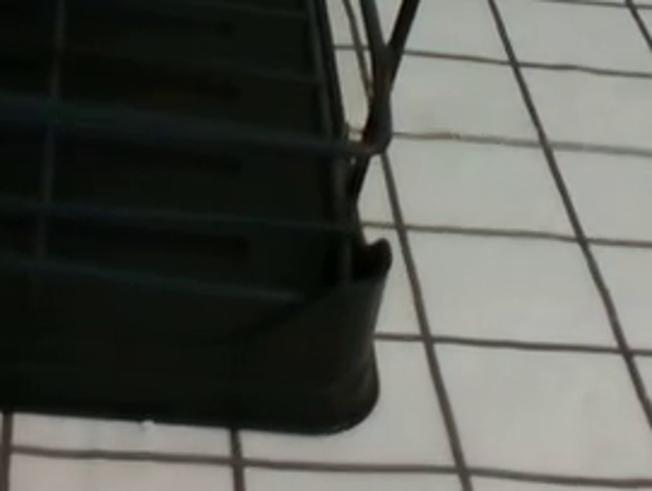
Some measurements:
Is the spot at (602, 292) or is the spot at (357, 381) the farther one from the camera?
the spot at (602, 292)
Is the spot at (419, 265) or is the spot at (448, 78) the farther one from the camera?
the spot at (448, 78)
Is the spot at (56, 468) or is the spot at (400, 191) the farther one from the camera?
the spot at (400, 191)
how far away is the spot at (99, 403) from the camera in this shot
approximately 33.2 cm
